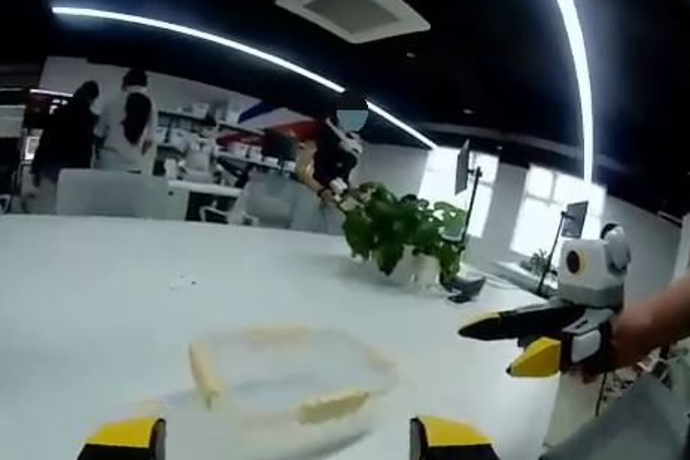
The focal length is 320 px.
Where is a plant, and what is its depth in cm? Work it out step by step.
Location: (382, 225)
Edges: (394, 269), (415, 197)
Apparent size = sqrt((415 - 394)**2 + (269 - 197)**2) = 75 px
Real size ~ 21.1 cm
Depth = focal length * real size / apparent size = 320 * 21.1 / 75 = 90.0 cm
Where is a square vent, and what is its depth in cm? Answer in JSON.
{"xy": [365, 9], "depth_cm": 193.8}
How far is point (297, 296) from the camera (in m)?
0.626
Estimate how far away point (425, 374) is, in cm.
42.8
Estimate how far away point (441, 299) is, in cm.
85.7
